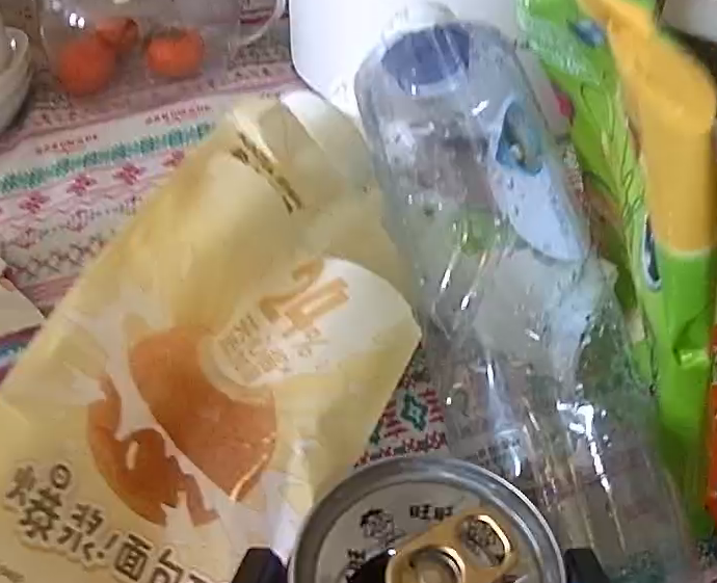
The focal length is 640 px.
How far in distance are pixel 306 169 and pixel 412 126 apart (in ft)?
0.129

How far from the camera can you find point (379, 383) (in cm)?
16.8

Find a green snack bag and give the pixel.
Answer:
[642,209]

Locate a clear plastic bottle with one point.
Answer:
(507, 271)

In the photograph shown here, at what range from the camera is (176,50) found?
0.397 m

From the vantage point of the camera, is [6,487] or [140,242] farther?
[140,242]

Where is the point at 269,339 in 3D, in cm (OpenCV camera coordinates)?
(-2.3, 1.2, 16.7)

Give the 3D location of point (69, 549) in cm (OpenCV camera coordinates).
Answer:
(-6.9, 5.7, 13.0)

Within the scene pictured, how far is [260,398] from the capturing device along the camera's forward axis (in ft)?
0.533

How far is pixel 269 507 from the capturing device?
0.494ft

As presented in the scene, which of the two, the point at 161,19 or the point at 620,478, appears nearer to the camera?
the point at 620,478

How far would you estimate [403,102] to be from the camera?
201 mm

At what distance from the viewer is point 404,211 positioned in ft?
0.625

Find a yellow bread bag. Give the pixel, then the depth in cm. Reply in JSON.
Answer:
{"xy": [175, 396], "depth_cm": 15.9}

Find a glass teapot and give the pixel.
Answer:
[133, 11]

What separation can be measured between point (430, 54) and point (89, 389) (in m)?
0.147

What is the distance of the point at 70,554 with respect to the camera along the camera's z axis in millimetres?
130

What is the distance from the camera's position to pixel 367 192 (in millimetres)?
196

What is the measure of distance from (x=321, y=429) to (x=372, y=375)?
0.020m
